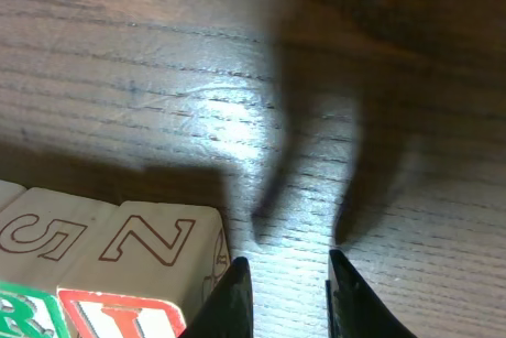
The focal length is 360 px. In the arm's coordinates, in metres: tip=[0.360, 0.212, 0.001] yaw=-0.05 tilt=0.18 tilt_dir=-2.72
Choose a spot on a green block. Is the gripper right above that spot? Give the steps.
Green block: at (13, 314)
Where the gripper would land: (283, 254)
Gap right in the image: about -0.063 m
Gap up in the image: about -0.002 m
Image right, in the arm's axes = (cos(yaw), sin(yaw)) = (cos(-0.05), sin(-0.05)) = (0.999, -0.050)
Image up, in the arm's axes = (-sin(yaw), cos(yaw)) = (0.050, 0.999)
Move = gap right * image right + gap up * image up = -0.063 * (0.999, -0.050) + (-0.002) * (0.050, 0.999) = (-0.063, 0.001) m
Target = tip + move = (0.360, 0.212) + (-0.063, 0.001) = (0.297, 0.213) m
Distance to move = sqrt((-0.063)^2 + 0.001^2) = 0.063 m
Lined up (within 0.02 m)? 0.063 >= 0.02, so no
